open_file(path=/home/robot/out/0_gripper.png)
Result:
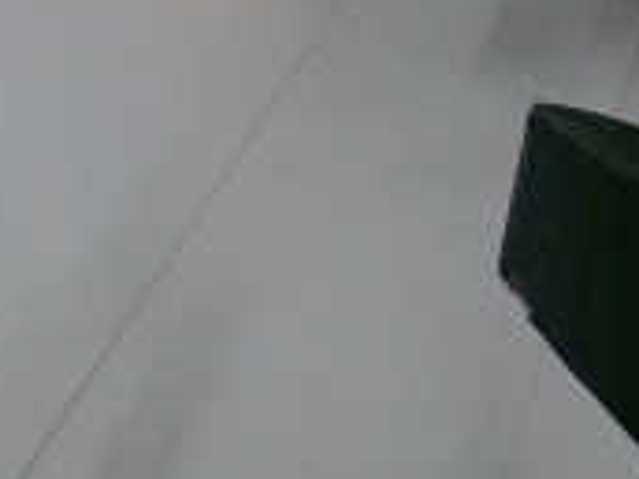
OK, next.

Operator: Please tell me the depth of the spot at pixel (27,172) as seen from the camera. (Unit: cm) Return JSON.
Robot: {"answer_cm": 20.4}
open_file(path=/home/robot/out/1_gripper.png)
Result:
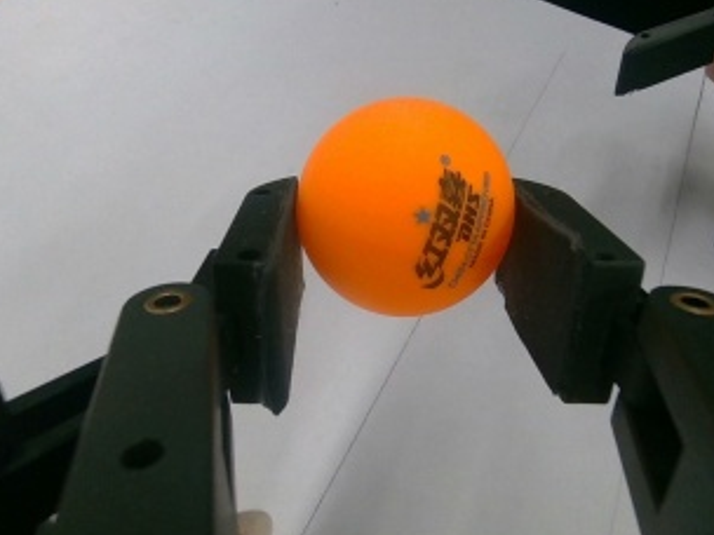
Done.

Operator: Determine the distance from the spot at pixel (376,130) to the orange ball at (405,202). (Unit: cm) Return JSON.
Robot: {"answer_cm": 1.3}
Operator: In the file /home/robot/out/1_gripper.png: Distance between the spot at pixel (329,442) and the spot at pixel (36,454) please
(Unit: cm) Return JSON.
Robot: {"answer_cm": 12.3}
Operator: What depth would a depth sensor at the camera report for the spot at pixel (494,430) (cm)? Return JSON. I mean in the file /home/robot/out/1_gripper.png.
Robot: {"answer_cm": 18.6}
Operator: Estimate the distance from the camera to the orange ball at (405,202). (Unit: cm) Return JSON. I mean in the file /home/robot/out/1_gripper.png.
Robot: {"answer_cm": 7.1}
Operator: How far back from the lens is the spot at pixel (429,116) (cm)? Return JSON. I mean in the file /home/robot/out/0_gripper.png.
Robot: {"answer_cm": 25.0}
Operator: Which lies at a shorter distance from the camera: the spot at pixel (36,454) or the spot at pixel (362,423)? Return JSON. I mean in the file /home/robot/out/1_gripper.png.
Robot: {"answer": "spot at pixel (36,454)"}
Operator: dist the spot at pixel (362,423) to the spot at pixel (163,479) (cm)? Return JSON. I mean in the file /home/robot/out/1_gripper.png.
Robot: {"answer_cm": 14.1}
